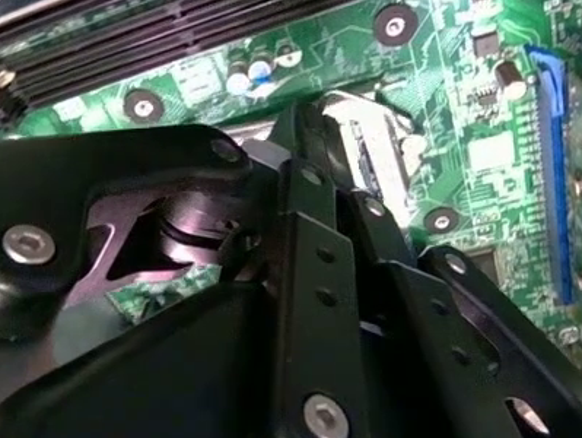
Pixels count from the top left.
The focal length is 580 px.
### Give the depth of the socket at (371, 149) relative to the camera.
about 6.9 in

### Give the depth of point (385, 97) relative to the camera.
about 6.6 in

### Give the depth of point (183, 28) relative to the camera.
about 5.7 in

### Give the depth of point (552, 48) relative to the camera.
about 6.3 in

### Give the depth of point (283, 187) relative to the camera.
about 4.5 in

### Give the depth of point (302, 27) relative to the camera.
about 6.0 in

